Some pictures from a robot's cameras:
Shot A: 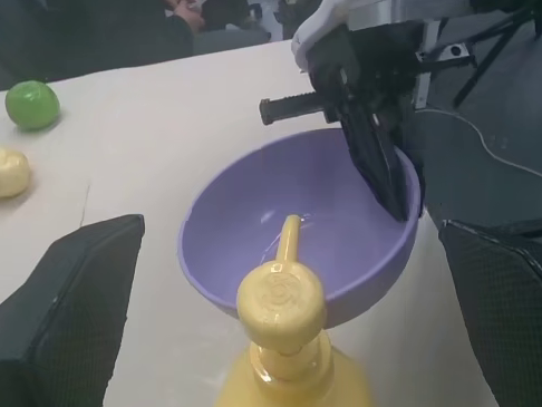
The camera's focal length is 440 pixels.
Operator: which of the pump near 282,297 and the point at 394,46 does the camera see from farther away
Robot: the point at 394,46
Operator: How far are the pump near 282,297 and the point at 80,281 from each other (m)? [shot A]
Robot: approximately 0.086 m
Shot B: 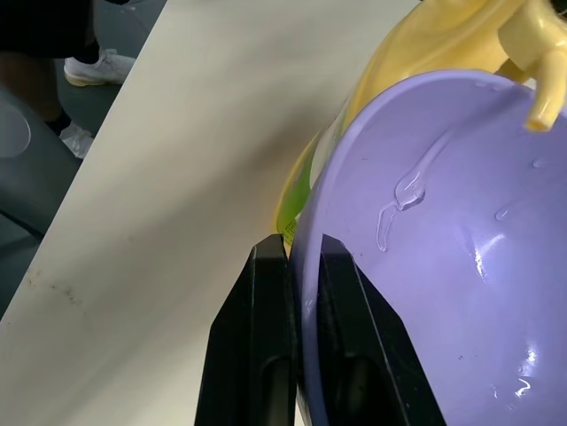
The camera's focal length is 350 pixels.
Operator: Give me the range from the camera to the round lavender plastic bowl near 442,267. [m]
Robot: approximately 0.136 m
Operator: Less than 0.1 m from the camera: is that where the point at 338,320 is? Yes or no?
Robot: yes
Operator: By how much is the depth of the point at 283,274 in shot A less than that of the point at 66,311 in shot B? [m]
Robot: 0.076 m
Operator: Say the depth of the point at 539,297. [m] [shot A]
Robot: approximately 0.069 m
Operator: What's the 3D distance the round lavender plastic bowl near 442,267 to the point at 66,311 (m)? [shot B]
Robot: approximately 0.226 m
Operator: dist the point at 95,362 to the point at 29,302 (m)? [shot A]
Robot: approximately 0.016 m
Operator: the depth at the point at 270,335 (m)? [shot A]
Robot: approximately 0.140 m
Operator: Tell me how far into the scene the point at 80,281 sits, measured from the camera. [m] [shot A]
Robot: approximately 0.067 m
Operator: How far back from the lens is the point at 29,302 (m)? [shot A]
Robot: approximately 0.062 m
